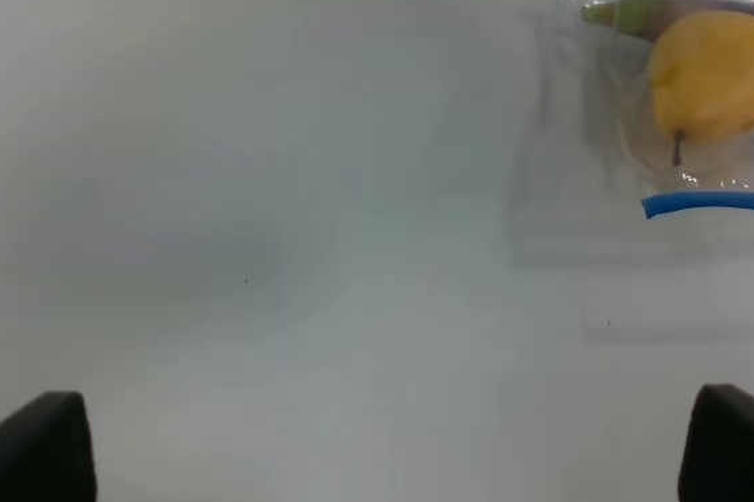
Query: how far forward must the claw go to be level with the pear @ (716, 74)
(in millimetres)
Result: 353 mm
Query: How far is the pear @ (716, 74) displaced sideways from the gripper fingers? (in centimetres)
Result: Right 19.0 cm
